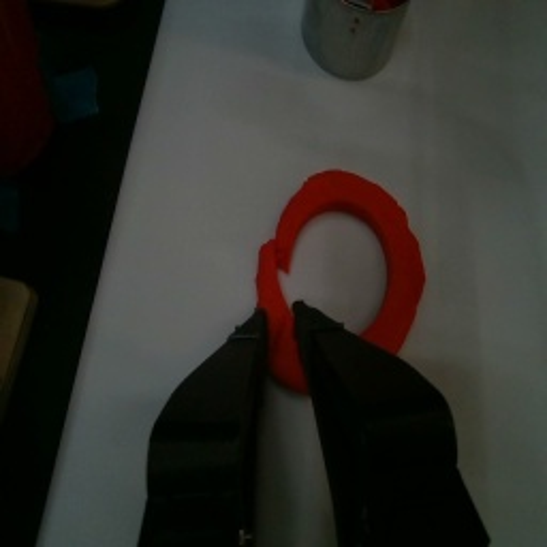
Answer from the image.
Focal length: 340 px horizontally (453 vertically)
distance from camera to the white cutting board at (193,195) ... 0.156 meters
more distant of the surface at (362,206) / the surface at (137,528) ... The surface at (362,206)
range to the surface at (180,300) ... 0.142 meters
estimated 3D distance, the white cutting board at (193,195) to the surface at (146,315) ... 0.046 meters
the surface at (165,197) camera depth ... 0.155 meters
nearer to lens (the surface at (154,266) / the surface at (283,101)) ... The surface at (154,266)
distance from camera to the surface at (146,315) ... 0.139 meters
